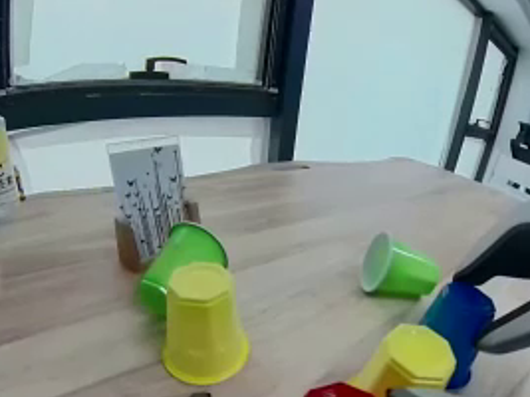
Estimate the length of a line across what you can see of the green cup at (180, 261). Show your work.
Real size ≈ 9.2 cm
Edges: (138, 297), (213, 235)
Apparent size = sqrt((213 - 138)^2 + (297 - 235)^2) = 97 px
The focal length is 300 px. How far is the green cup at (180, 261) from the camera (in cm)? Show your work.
Distance from the camera = focal length * real size / apparent size = 300 * 9.2 / 97 = 28.5 cm
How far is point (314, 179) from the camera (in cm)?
72.3
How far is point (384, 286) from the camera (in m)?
0.324
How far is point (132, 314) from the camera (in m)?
0.270
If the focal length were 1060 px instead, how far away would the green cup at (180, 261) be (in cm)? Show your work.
Distance from the camera = focal length * real size / apparent size = 1060 * 9.2 / 97 = 100.5 cm
